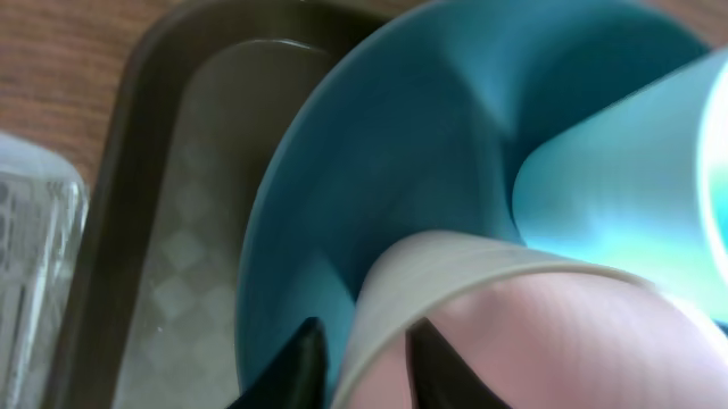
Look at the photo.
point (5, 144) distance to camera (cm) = 11.9
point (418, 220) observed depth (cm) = 14.7
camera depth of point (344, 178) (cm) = 12.7
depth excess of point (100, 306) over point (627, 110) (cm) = 2.5
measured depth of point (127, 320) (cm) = 12.7
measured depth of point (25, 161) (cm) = 11.7
